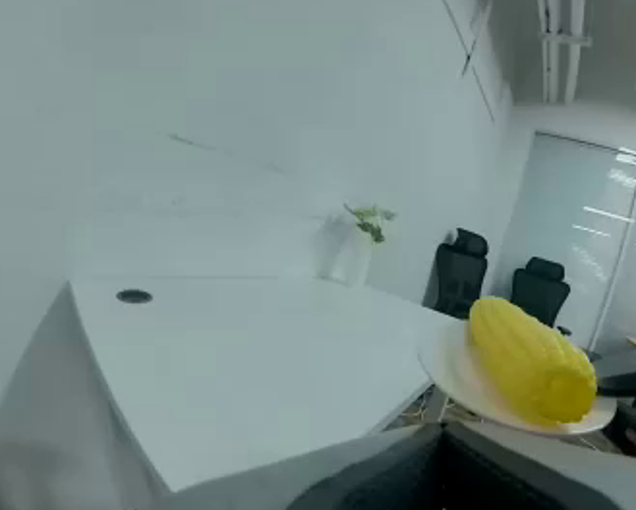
Of the table seen at 261,352 and pixel 598,236, the camera is farther from pixel 598,236.
Comparing pixel 412,396 with pixel 180,306, the object at greater depth is pixel 180,306.
The distance from the camera to pixel 285,286 is 87.8 cm.
Measured from the camera, pixel 515,47 is 192.1 cm away.
The z-distance from the camera to pixel 505,91 is 204.8 cm.
The estimated distance from pixel 308,167 to the table seen at 261,352 is 62.2 cm.
From the lens, pixel 308,167 is about 93.6 cm away.
